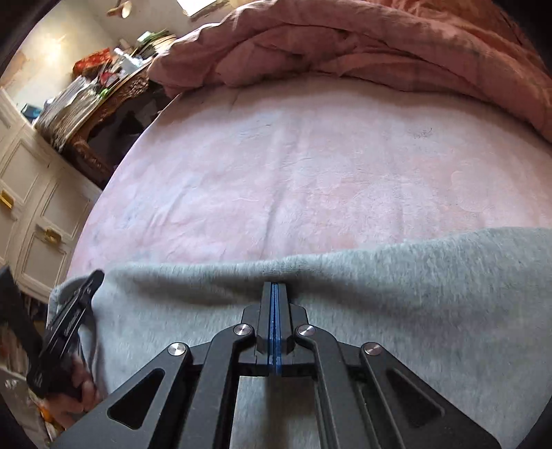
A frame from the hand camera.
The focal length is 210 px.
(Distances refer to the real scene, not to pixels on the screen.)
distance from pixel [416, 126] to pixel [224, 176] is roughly 20.2 centimetres
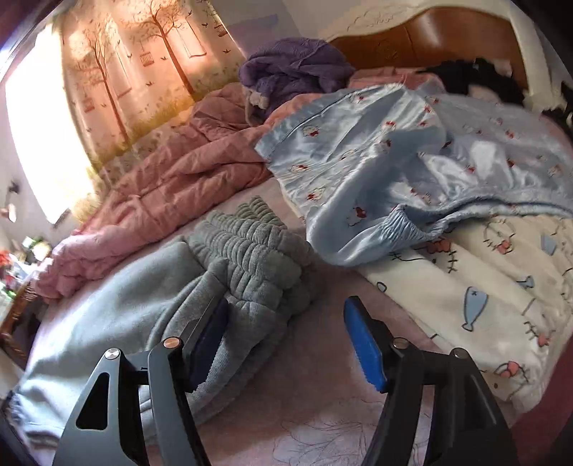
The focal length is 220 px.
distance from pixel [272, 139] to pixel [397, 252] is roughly 32.8 centimetres
